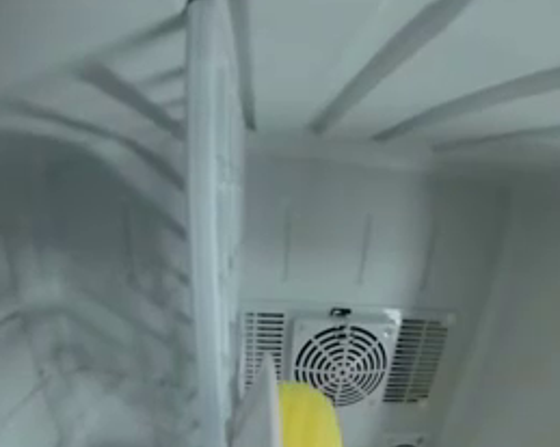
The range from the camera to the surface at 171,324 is 250 mm.
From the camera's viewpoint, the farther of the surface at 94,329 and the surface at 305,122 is the surface at 94,329.
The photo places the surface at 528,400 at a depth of 187 mm.
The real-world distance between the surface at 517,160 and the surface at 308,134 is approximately 127 mm.
